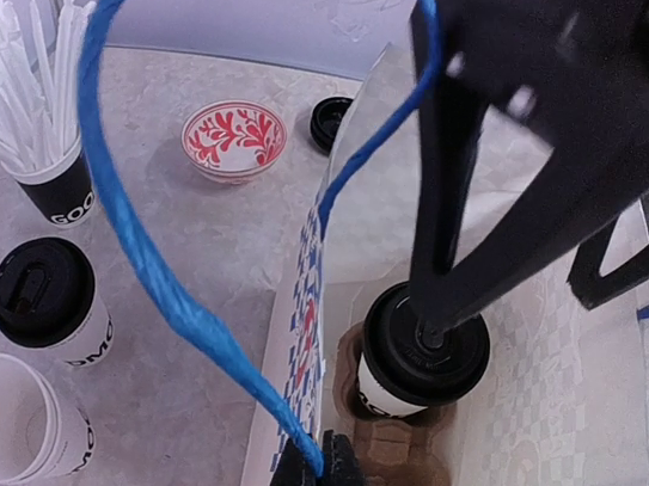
nearest to cam (the surface at (551, 201)|the lidded cup seen at (43, 300)) ... the surface at (551, 201)
nearest to cam (the brown cardboard carrier seen at (393, 463)|the surface at (581, 432)) ... the surface at (581, 432)
nearest to cam (the surface at (18, 182)|the surface at (220, 186)) ... the surface at (18, 182)
